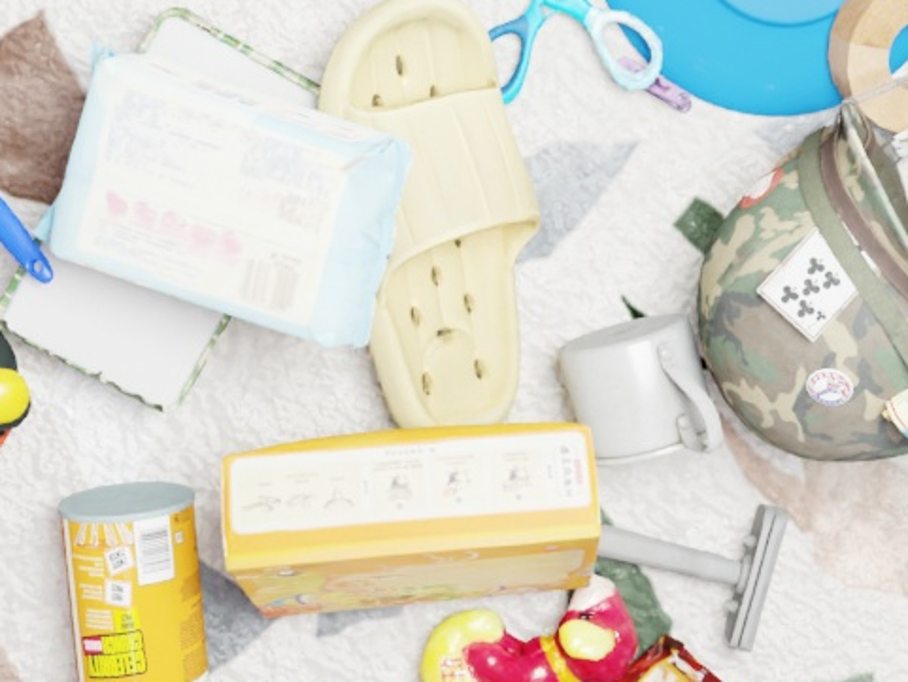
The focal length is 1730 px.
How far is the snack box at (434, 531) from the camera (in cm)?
96.4
